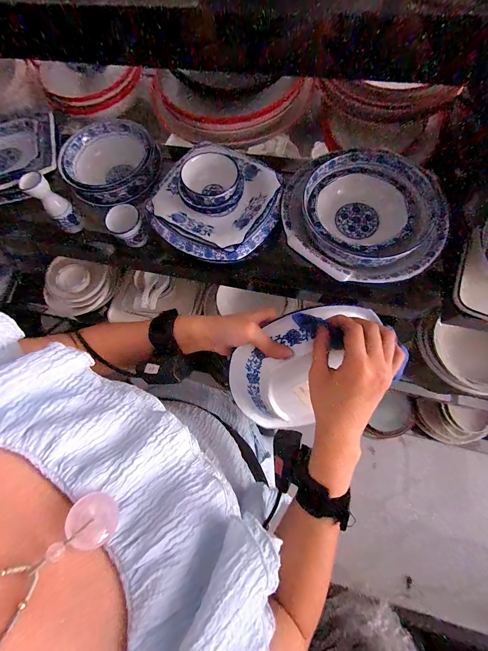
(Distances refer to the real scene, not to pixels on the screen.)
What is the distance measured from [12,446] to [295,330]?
26.0 centimetres

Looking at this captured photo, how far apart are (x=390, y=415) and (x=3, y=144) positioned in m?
1.538

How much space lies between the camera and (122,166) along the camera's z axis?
614mm

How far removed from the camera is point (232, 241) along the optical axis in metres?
0.467

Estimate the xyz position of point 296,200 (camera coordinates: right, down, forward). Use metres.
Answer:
(0.101, -0.243, 0.519)

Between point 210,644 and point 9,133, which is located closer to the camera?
point 210,644

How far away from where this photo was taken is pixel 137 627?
0.467ft

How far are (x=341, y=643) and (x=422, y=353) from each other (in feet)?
3.132

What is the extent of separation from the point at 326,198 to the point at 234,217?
18.4 centimetres

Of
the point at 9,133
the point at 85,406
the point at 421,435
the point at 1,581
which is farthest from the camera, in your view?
the point at 421,435

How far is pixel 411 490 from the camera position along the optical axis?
69.62 inches

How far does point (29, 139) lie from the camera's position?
609 mm

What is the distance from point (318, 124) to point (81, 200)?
528 millimetres

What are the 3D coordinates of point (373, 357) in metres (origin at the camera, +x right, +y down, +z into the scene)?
(0.120, 0.030, 0.249)

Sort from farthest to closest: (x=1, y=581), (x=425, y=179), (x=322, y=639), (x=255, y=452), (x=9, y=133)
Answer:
(x=322, y=639) > (x=9, y=133) > (x=425, y=179) > (x=255, y=452) > (x=1, y=581)

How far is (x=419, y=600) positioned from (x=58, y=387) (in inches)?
67.43

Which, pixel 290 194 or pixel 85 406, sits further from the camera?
pixel 290 194

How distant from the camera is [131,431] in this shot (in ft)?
0.747

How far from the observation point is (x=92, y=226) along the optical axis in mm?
620

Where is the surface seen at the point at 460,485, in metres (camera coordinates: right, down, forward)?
(1.386, 1.027, 1.719)

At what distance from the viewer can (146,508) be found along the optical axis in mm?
193

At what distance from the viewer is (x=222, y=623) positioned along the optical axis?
144 millimetres

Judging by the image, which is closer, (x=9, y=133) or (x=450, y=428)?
(x=9, y=133)
